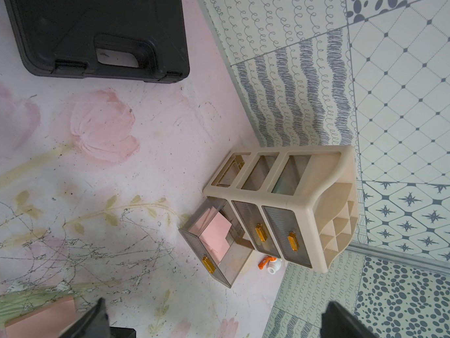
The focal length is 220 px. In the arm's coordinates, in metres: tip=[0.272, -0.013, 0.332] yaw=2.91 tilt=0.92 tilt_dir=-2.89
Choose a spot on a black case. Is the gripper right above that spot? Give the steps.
Black case: at (60, 29)
Where the gripper would land: (40, 216)
Gap right in the picture ≈ 0.016 m
Gap up in the picture ≈ 0.207 m
Picture right, in the arm's axes = (cos(yaw), sin(yaw)) = (cos(2.91), sin(2.91)) = (-0.973, 0.230)
Picture up, in the arm's axes = (-sin(yaw), cos(yaw)) = (-0.230, -0.973)
Move = gap right × picture right + gap up × picture up = 0.016 × (-0.973, 0.230) + 0.207 × (-0.230, -0.973) = (-0.063, -0.198) m
Target = tip + move = (0.272, -0.013) + (-0.063, -0.198) = (0.209, -0.211) m
Length of the move = √((-0.063)² + (-0.198)²) = 0.208 m
Lined up (within 0.02 m)? 0.208 ≥ 0.02, so no
